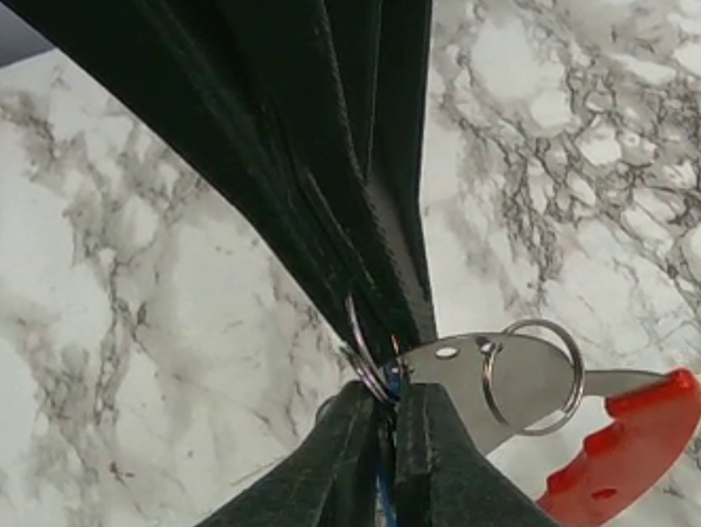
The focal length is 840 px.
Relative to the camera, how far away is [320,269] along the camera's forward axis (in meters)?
0.148

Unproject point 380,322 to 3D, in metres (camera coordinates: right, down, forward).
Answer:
(0.006, 0.011, 0.156)

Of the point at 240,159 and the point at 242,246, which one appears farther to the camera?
the point at 242,246

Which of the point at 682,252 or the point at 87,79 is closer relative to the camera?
the point at 682,252

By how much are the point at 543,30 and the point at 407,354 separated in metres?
0.411

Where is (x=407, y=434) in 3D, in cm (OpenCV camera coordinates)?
(0.8, 2.3, 11.2)

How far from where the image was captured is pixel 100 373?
1.372 ft

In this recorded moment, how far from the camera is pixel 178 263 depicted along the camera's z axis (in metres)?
0.455

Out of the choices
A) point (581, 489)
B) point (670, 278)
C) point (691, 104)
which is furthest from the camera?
point (691, 104)

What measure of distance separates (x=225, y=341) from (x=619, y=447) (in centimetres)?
25.4

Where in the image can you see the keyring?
(574, 382)

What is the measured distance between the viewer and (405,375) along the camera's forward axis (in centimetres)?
15.5

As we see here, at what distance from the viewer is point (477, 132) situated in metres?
0.471

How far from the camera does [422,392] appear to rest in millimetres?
134

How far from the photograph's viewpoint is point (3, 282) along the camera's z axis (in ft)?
1.560

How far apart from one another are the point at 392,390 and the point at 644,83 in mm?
383

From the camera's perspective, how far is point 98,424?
15.69 inches

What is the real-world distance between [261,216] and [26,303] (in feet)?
1.164
